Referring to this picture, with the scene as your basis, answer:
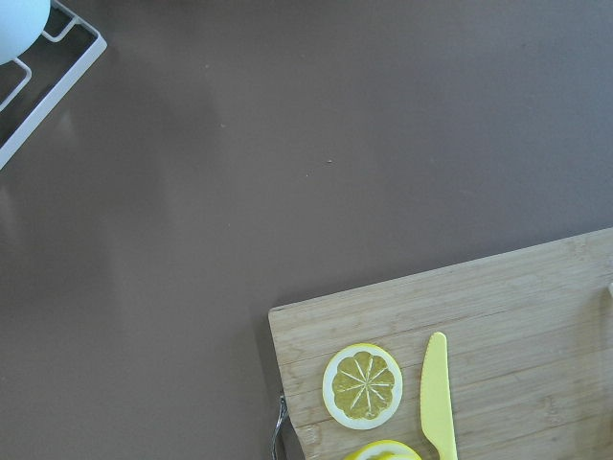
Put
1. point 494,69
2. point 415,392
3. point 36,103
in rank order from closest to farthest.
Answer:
1. point 415,392
2. point 36,103
3. point 494,69

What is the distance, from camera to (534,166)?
1.207ft

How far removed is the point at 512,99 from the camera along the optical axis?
1.230ft

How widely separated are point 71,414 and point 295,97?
296 millimetres

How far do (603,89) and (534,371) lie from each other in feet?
0.81

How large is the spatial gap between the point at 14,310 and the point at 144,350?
0.333ft

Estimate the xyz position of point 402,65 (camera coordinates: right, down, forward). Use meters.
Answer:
(0.080, -0.140, 0.374)

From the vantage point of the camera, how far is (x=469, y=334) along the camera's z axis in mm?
330

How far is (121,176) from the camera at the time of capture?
0.35 metres

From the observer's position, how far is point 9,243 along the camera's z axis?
0.34 m

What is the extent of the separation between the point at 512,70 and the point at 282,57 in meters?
0.20

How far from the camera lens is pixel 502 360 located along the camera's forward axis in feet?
1.08

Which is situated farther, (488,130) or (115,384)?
(488,130)

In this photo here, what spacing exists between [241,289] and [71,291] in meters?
0.13

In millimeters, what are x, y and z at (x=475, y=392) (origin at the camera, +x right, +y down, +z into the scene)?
(123, 117, 325)

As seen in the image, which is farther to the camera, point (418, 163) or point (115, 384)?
point (418, 163)

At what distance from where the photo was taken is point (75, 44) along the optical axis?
0.36 meters

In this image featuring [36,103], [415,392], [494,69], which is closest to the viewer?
[415,392]

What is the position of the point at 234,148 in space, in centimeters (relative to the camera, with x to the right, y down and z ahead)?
(-5.8, -6.8, 35.8)

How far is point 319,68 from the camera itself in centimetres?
37.1

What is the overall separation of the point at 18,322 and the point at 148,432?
0.418 ft

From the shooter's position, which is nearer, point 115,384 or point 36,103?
point 115,384

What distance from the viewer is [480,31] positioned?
15.04 inches
